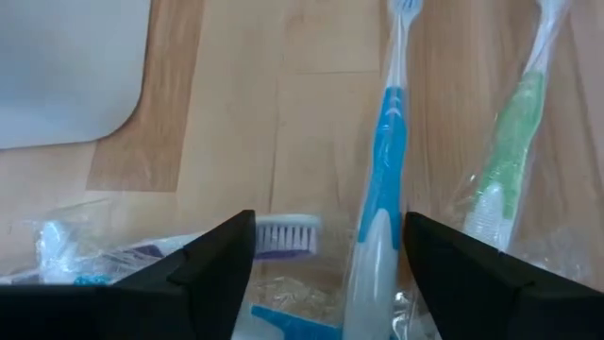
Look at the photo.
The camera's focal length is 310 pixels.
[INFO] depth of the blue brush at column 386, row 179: 11 centimetres
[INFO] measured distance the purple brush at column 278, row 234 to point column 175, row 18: 12 centimetres
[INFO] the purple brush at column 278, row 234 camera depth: 12 centimetres
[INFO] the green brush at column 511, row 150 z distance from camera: 12 centimetres
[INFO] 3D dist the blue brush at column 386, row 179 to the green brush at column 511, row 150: 5 centimetres
